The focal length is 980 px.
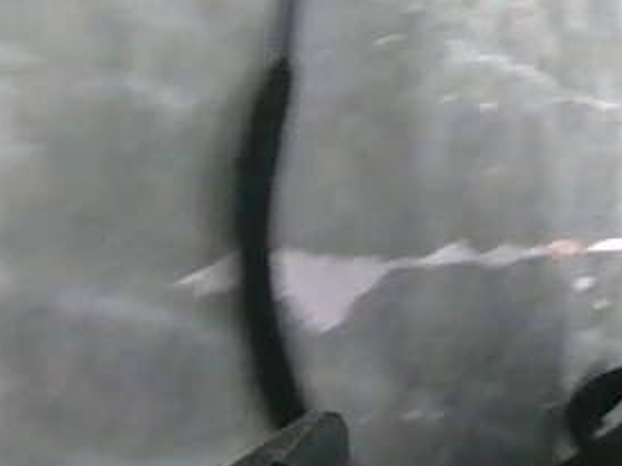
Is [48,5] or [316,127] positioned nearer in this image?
[48,5]

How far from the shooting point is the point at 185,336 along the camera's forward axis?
0.602 ft

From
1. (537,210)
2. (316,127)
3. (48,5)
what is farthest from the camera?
(537,210)

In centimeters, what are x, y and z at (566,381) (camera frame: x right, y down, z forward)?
(6.1, 3.6, 22.7)

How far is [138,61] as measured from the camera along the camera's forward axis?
166 millimetres

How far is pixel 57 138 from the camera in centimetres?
16.5

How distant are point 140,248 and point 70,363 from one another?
23 millimetres

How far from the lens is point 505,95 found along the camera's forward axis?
19.5cm

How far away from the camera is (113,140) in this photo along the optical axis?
0.168 meters

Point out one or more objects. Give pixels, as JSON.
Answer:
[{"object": "loose lace", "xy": [255, 208]}]

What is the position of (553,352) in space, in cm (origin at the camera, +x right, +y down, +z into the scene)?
(5.6, 2.8, 22.2)

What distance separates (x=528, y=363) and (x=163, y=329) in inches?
3.34

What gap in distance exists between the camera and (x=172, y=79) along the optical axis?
0.553ft

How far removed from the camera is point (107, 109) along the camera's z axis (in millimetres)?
166

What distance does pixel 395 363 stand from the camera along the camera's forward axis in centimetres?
20.4

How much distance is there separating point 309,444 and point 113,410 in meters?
0.060

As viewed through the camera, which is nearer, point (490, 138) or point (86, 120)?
point (86, 120)

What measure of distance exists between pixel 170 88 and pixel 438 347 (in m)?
0.078
